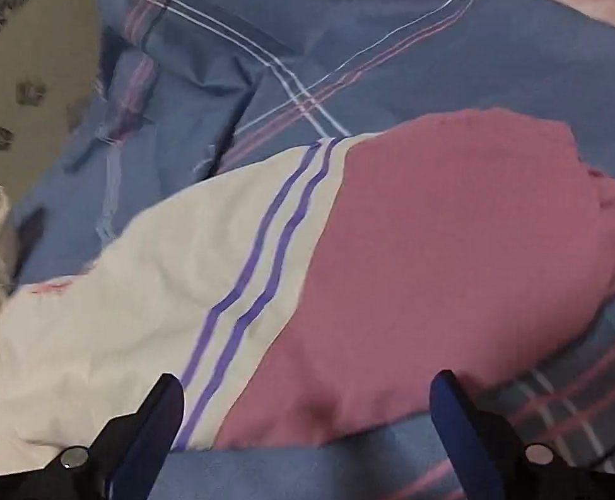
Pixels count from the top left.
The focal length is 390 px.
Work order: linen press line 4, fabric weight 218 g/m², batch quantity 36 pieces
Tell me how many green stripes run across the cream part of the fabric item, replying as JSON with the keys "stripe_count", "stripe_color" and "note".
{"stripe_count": 2, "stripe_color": "purple", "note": "The stripes are purple, not green."}
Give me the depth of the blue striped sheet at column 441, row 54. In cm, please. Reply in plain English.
From the lens, the blue striped sheet at column 441, row 54 is about 30.8 cm away.
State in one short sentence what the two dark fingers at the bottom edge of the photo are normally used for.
They are used for gripping and holding objects.
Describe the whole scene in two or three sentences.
A soft fabric item, part cream and part pink with two purple stripes, lies across a blue cloth patterned with white and pink lines. Two dark gripper fingers with round metal fasteners reach in from the bottom edge. A patch of brownish patterned surface shows at the upper left.
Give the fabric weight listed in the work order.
218 g/m²
